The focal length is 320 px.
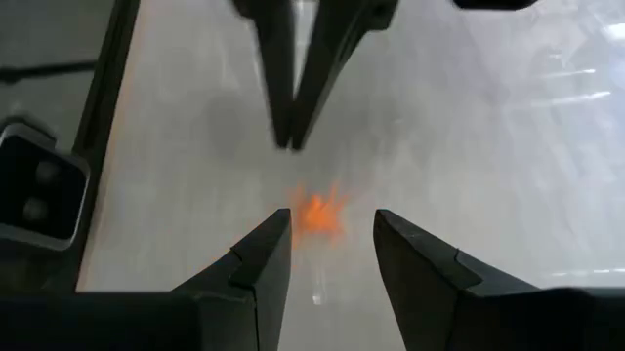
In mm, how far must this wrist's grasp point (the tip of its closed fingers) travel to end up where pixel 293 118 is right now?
45

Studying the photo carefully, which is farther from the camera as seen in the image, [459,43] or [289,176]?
[459,43]

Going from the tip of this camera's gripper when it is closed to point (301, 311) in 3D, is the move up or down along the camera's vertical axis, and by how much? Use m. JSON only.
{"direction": "down", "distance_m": 0.040}

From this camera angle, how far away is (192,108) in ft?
0.622

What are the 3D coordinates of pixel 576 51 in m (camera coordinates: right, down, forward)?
(0.157, -0.073, 0.185)

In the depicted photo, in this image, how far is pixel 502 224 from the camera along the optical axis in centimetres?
14.4

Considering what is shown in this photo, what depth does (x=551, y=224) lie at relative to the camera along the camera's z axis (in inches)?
5.60

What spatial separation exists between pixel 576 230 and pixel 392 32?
0.148m

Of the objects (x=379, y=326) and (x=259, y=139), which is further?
(x=259, y=139)

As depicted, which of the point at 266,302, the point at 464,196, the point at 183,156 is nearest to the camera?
the point at 266,302

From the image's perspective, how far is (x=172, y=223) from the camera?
158 millimetres

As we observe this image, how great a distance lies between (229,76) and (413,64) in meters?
0.112

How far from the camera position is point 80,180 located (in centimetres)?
15.5

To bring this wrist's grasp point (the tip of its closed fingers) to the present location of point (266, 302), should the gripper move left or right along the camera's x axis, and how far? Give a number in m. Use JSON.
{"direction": "left", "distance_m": 0.020}

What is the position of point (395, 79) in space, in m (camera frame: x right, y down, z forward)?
(0.050, -0.056, 0.187)

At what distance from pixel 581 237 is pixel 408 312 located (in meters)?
0.110

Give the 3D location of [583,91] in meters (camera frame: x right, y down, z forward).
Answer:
(0.150, -0.046, 0.172)

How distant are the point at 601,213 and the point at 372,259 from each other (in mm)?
106

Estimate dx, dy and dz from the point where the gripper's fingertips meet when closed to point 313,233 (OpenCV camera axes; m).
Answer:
(-0.009, 0.009, 0.040)

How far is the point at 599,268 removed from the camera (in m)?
0.133

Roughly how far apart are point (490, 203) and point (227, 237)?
12.6 cm

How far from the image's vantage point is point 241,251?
0.244ft

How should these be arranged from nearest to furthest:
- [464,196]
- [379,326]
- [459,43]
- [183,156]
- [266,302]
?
1. [266,302]
2. [379,326]
3. [464,196]
4. [183,156]
5. [459,43]

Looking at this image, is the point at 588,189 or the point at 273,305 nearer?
the point at 273,305

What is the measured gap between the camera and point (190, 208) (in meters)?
0.161

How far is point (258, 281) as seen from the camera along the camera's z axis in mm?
61

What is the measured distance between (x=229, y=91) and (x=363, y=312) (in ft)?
0.470
